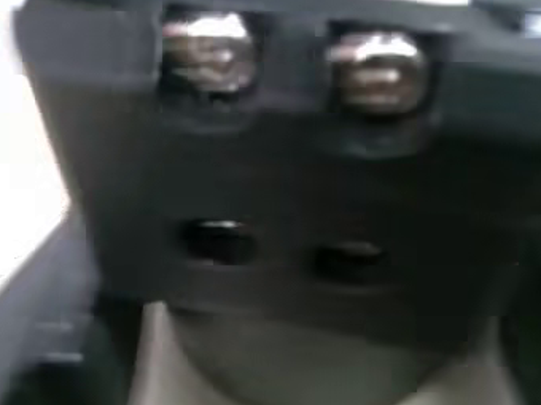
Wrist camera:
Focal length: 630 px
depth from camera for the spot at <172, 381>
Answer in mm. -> The estimated depth of the spot at <172, 381> from the camera is 89 mm.
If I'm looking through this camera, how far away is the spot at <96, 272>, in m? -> The spot at <96, 272> is at a depth of 0.062 m.
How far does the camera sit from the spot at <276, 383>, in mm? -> In this image, the depth of the spot at <276, 383> is roughly 72 mm.
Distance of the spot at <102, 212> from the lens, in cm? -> The distance from the camera to the spot at <102, 212> is 5.3 cm.
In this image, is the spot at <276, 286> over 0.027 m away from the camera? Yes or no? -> yes
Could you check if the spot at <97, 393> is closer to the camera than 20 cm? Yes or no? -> yes
